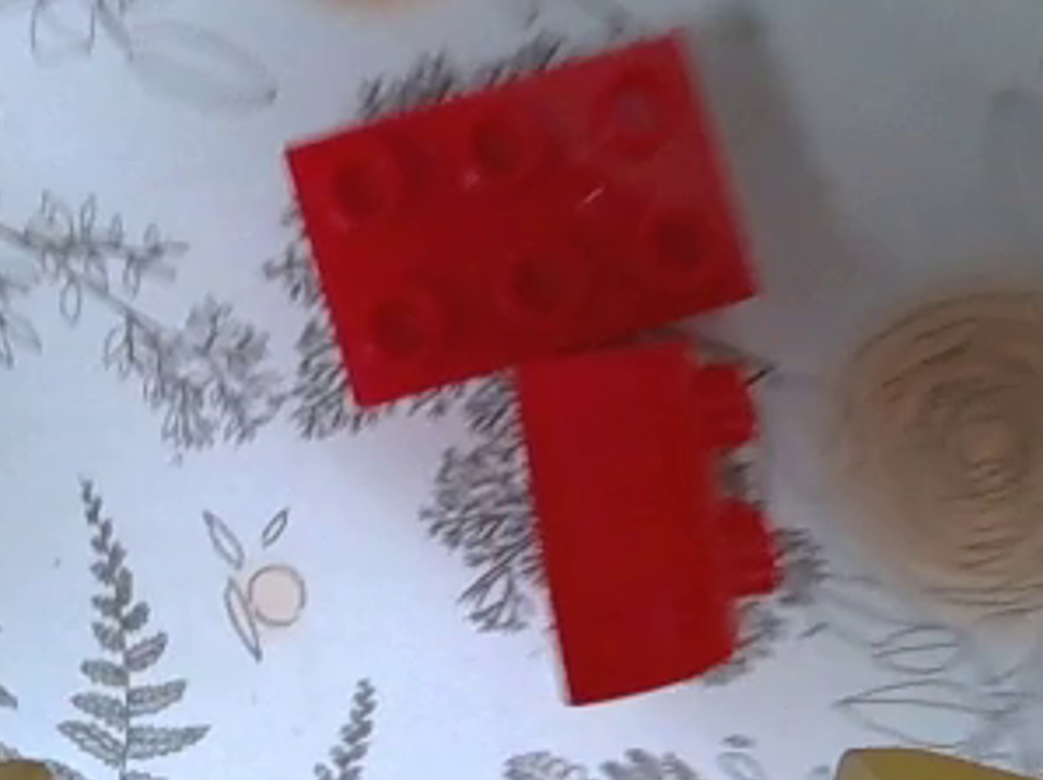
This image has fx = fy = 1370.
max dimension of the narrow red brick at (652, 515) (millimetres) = 36
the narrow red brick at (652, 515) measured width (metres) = 0.024
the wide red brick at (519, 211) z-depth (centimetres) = 15.5
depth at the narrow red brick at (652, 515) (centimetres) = 15.0
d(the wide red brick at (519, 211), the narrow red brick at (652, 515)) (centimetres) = 3.7
